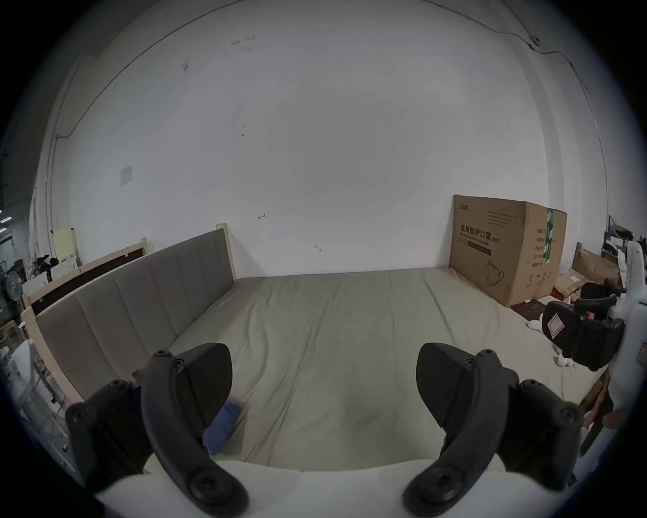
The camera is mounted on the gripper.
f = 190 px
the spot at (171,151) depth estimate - 96 centimetres
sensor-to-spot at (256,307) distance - 84 centimetres
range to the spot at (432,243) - 114 centimetres
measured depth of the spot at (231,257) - 118 centimetres
